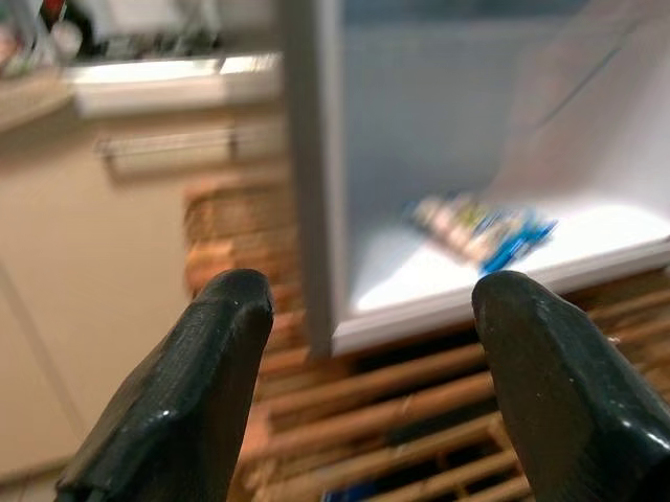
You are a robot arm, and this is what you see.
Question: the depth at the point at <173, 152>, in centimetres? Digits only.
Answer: 66.4

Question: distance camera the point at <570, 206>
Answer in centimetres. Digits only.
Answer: 47.5

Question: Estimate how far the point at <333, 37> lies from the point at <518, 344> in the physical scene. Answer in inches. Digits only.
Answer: 8.3

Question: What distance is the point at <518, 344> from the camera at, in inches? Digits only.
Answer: 3.2

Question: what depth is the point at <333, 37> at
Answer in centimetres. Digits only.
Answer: 23.5

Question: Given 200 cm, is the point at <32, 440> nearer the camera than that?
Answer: Yes.

